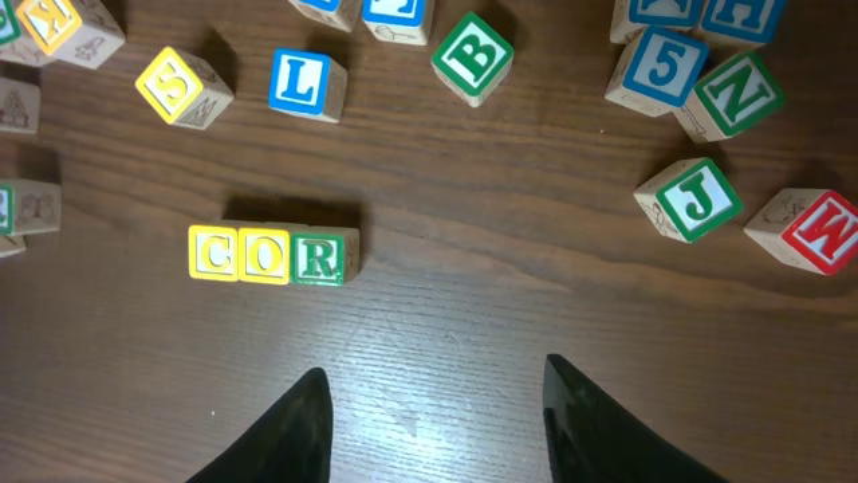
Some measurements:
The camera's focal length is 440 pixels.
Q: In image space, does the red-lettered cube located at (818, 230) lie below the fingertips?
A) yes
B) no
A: B)
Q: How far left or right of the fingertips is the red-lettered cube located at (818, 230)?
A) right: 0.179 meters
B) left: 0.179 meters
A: A)
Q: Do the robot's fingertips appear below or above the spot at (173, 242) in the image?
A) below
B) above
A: A)
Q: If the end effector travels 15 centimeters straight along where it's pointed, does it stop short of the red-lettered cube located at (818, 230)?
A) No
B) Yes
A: A)
